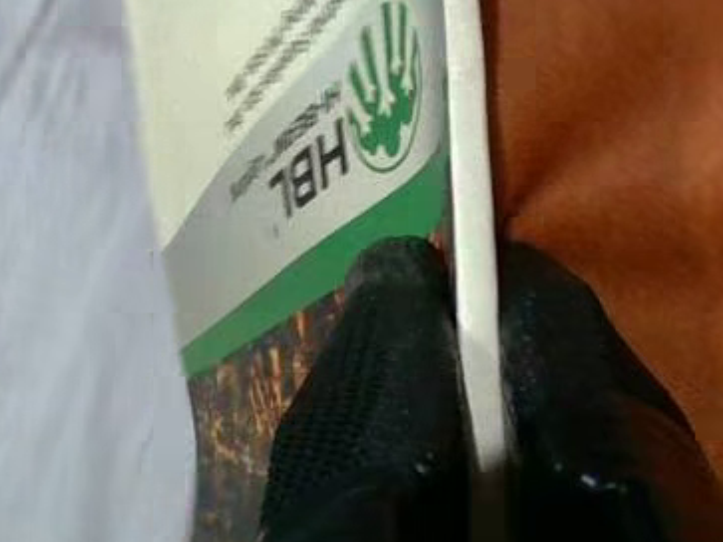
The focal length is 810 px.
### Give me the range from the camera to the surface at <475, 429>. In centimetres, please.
The surface at <475, 429> sits about 7.3 cm away.

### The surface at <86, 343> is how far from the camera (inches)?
I'd say 12.0 in.

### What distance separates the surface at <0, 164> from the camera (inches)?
Roughly 14.5 in from the viewpoint.

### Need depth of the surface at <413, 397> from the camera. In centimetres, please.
The depth is 6.7 cm.

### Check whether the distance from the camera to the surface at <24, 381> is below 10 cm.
no

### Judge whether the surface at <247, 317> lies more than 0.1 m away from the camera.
yes

